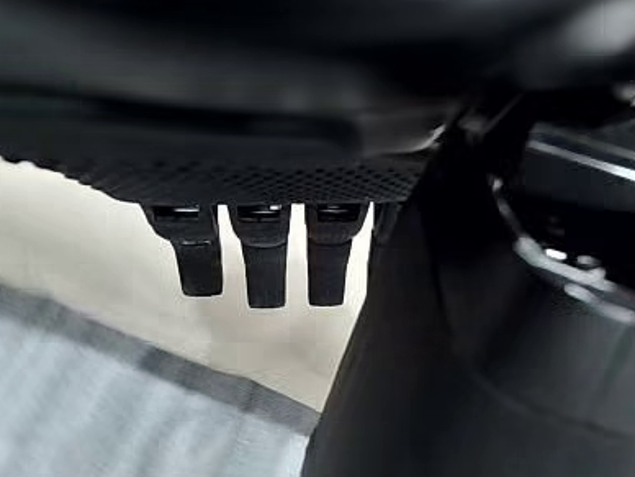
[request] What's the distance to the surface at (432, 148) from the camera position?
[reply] Looks like 7.2 centimeters.
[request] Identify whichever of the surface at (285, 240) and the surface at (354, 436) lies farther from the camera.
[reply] The surface at (285, 240) is the farther one.
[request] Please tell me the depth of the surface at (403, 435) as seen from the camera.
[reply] It's about 6.0 centimeters away.
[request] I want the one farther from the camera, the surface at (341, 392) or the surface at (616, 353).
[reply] My answer is the surface at (341, 392).
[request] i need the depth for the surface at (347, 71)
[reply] About 5.3 centimeters.
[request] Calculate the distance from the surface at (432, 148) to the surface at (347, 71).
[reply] Straight line: 2.4 centimeters.
